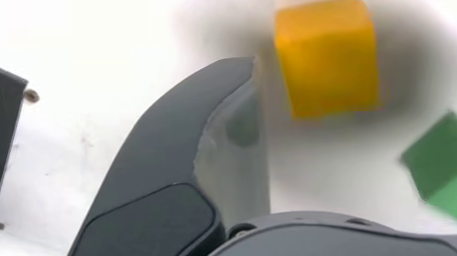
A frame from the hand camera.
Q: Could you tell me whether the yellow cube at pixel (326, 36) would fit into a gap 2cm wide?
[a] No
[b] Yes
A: a
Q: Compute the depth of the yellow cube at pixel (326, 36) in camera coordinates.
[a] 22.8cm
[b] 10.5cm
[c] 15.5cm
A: c
